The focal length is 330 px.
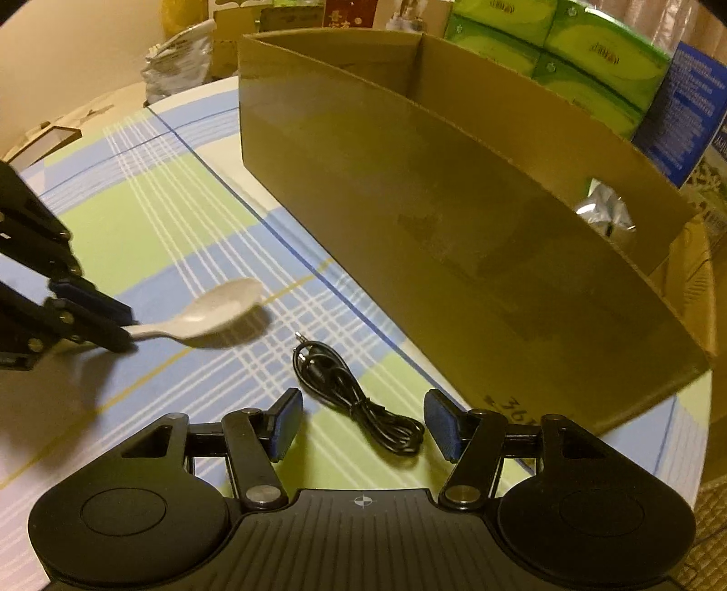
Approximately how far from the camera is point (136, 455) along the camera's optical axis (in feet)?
0.213

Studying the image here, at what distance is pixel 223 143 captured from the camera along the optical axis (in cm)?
30.6

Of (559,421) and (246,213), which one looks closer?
(559,421)

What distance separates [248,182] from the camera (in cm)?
27.3

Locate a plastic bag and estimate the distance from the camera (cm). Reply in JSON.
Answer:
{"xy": [177, 68], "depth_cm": 78.9}

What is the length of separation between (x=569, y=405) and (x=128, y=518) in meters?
0.155

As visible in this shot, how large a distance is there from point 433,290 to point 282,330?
3.62 inches

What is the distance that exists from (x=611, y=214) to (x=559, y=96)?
0.394ft

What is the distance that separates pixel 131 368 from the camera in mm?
163

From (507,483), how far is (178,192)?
32.6cm

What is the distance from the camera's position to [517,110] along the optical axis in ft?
0.834

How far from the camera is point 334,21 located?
402mm

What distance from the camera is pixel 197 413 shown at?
159 mm

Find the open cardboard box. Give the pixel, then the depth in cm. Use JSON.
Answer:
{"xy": [455, 218], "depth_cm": 13.1}

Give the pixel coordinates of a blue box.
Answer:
(686, 105)

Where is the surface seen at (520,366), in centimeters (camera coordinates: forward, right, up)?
(14.0, 7.0, -2.4)

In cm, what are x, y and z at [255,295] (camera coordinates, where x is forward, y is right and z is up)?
(19.2, -6.3, 1.0)

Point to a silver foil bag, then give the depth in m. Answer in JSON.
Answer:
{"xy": [605, 214], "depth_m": 0.194}

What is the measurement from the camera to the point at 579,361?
0.366 ft

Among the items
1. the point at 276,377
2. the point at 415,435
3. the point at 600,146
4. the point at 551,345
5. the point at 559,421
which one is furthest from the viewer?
the point at 600,146

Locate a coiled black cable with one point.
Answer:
(355, 400)

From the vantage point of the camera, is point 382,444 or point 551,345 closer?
point 551,345
